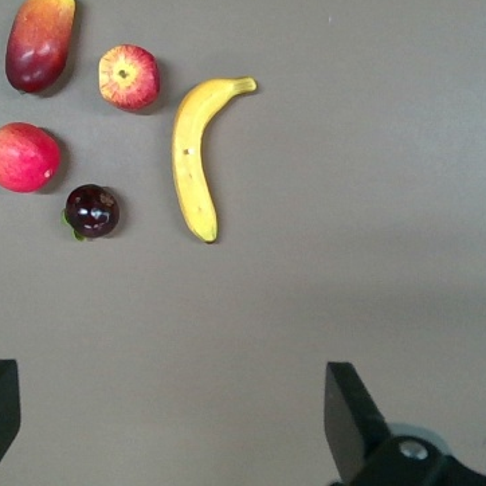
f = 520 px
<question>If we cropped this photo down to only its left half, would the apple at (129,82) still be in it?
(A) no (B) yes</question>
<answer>(B)</answer>
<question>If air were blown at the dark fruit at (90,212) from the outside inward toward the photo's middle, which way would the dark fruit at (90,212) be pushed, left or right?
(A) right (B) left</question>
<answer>(A)</answer>
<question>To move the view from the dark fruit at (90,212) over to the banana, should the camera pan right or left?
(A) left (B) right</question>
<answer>(B)</answer>
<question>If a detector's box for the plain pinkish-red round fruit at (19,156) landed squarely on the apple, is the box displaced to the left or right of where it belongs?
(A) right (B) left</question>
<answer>(A)</answer>
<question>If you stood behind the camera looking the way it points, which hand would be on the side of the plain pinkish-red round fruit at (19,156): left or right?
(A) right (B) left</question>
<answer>(B)</answer>
